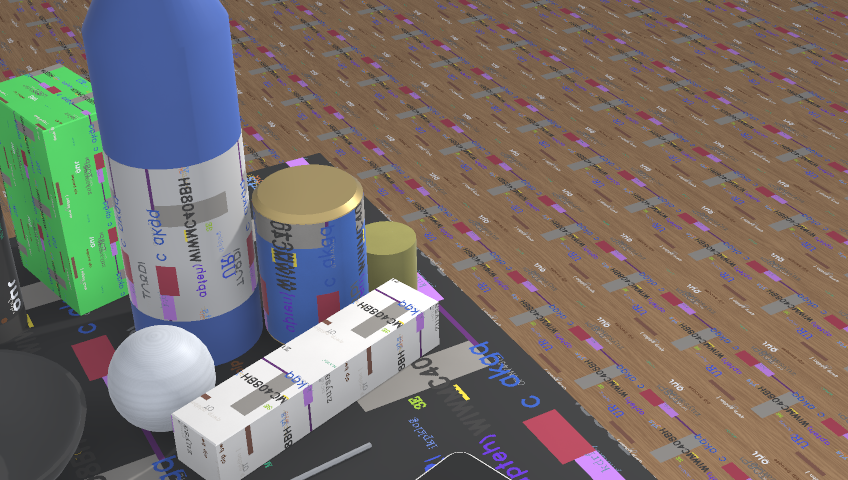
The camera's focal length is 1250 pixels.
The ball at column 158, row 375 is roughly 6 cm across.
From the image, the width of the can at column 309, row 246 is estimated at 7 cm.
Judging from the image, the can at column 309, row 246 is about 11 cm long.
